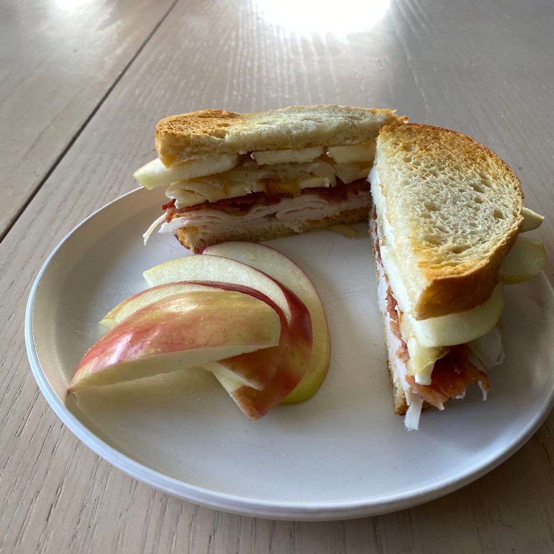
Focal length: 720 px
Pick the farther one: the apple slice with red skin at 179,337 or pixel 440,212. Pixel 440,212, by depth.
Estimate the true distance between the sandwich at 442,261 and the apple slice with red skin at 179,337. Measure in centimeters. They're about 9.6 centimetres apart.
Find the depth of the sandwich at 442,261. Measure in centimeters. The camera is 25.6 centimetres from the sandwich at 442,261.
